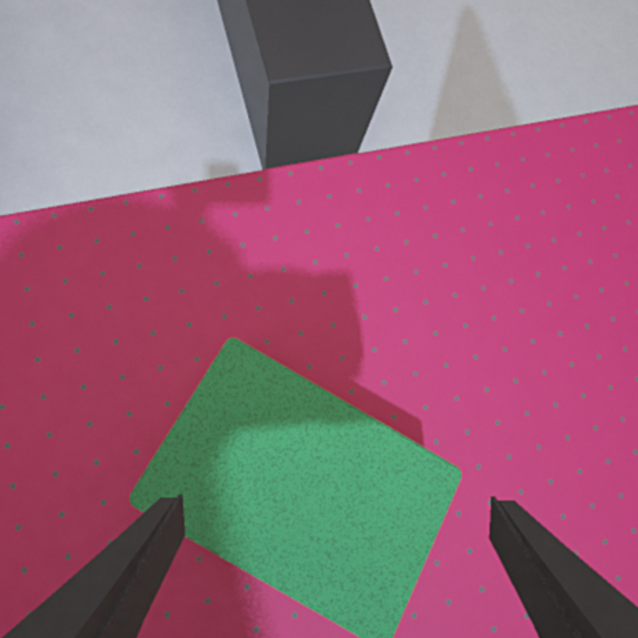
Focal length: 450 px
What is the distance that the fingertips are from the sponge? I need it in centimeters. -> 6.9
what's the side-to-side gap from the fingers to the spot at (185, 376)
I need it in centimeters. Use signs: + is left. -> 6.8
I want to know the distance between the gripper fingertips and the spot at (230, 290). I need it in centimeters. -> 13.8
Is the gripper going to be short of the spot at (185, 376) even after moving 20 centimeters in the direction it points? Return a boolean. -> false
